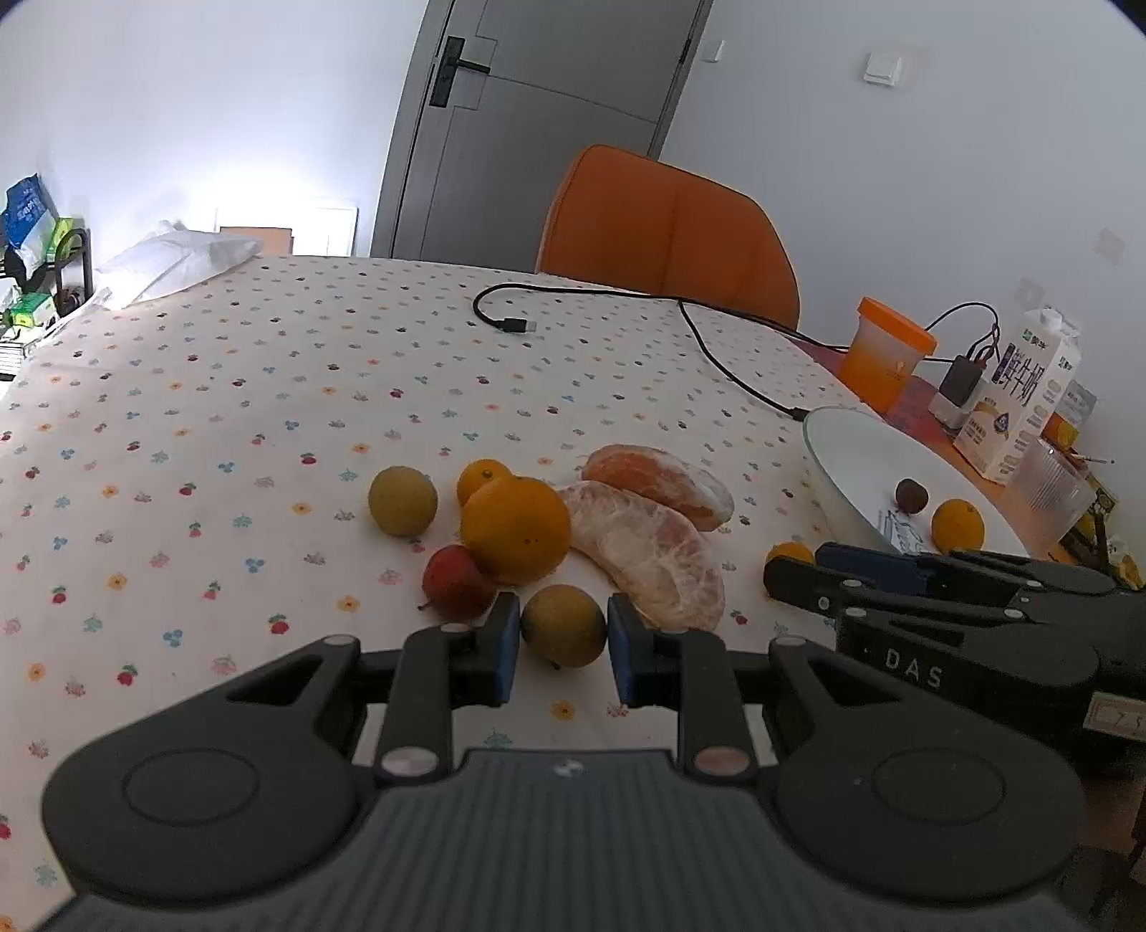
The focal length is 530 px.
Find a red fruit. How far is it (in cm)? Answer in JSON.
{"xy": [455, 587], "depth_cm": 16.1}
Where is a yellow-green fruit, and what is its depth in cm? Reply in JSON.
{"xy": [563, 622], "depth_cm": 13.9}
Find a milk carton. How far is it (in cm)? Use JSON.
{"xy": [1016, 396], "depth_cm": 44.3}
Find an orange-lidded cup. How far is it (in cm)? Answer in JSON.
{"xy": [889, 344], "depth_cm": 48.0}
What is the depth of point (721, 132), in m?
1.29
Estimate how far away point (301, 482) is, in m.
0.20
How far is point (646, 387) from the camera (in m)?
0.36
